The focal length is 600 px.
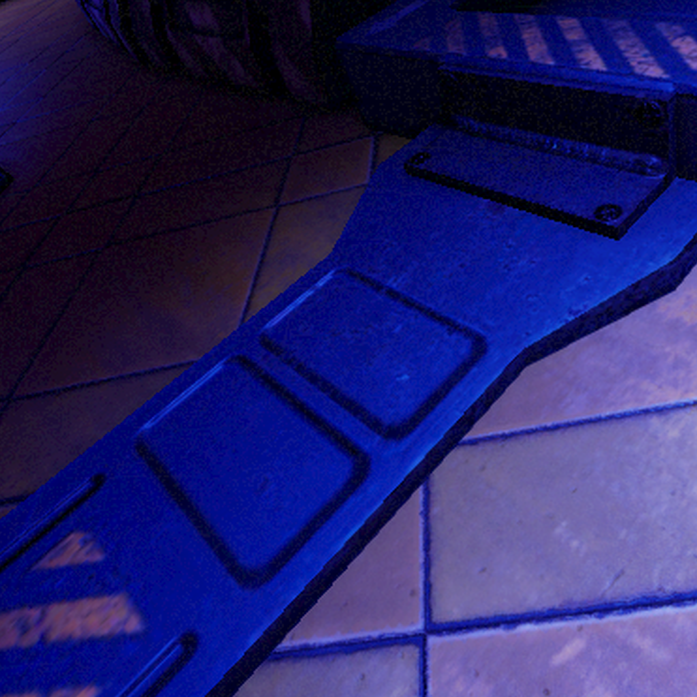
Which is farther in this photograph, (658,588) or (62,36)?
(62,36)

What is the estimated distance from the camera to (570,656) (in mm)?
1175

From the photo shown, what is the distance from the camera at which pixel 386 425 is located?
5.27 ft

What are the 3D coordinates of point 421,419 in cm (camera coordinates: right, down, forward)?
(20, 18, 157)

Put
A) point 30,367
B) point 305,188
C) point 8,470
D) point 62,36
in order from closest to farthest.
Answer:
point 8,470 → point 30,367 → point 305,188 → point 62,36

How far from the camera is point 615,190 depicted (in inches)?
67.7

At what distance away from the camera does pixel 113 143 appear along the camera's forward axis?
400 centimetres

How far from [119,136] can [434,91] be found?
8.27ft

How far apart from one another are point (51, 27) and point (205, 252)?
6.79m

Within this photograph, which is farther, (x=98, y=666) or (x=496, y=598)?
(x=98, y=666)

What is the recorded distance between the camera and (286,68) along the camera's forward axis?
10.8 ft

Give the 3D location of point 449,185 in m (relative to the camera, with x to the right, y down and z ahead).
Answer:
(0.38, -0.60, 2.12)

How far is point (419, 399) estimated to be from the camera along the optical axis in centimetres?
162

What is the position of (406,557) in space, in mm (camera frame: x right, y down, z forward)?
(146, 469, 1438)

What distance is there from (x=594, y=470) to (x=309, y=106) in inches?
108

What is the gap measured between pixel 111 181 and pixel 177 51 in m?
1.41

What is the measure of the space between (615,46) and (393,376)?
4.31 feet

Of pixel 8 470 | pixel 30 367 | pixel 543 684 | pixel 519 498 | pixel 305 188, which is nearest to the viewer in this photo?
pixel 543 684

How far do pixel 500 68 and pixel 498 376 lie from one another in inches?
45.7

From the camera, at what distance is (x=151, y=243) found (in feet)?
9.52

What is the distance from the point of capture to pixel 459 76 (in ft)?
6.91

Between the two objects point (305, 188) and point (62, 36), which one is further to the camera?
point (62, 36)

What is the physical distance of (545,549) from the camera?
132 centimetres
